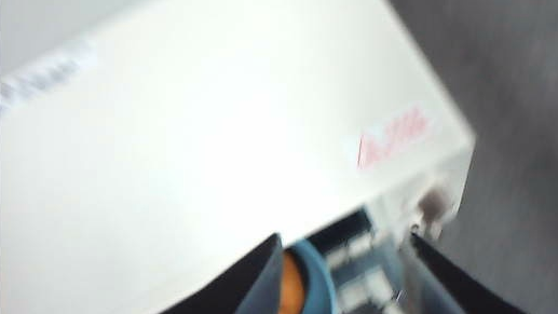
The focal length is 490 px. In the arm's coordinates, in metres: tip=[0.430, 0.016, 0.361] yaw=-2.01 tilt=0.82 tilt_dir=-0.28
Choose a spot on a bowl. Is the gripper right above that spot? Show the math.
Bowl: pixel (317, 303)
Spot straight below the gripper: (388, 309)
Offset right in the image ≈ -0.058 m
Offset up in the image ≈ 0.015 m
Image right, in the arm's axes = (cos(yaw), sin(yaw)) = (cos(-2.01), sin(-2.01)) = (-0.425, -0.905)
Image up, in the arm's axes = (-sin(yaw), cos(yaw)) = (0.905, -0.425)
Move = offset right × image right + offset up × image up = -0.058 × (-0.425, -0.905) + 0.015 × (0.905, -0.425) = (0.038, 0.046) m
Goal = tip + move = (0.430, 0.016) + (0.038, 0.046) = (0.468, 0.062) m
Distance to move = √(0.038² + 0.046²) = 0.060 m
Lined up (within 0.02 m)? 0.060 ≥ 0.02, so no
